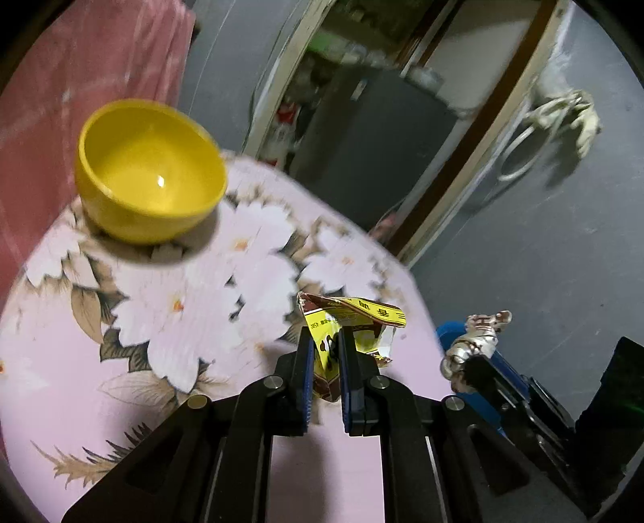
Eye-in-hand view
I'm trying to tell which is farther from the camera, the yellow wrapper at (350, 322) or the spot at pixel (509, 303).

The spot at pixel (509, 303) is the farther one.

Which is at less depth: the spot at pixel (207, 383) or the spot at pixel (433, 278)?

The spot at pixel (207, 383) is in front.

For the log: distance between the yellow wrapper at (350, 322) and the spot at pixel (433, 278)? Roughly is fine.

I'd say 99 centimetres.

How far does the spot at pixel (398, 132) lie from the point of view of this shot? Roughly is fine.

The spot at pixel (398, 132) sits about 94 centimetres away.

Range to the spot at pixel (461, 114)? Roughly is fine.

Its depth is about 92 centimetres.

